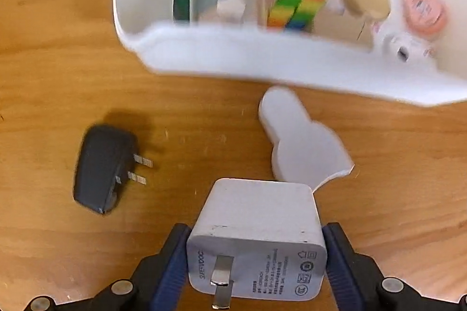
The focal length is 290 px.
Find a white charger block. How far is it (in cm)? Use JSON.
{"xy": [259, 241], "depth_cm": 9.3}
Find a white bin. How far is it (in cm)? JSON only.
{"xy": [302, 65], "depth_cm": 18.7}
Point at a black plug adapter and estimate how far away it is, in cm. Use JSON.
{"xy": [106, 170], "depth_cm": 17.4}
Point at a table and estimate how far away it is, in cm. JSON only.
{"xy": [16, 75], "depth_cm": 17.9}
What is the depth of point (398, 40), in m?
0.241
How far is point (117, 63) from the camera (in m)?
0.203
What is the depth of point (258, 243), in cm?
9.3
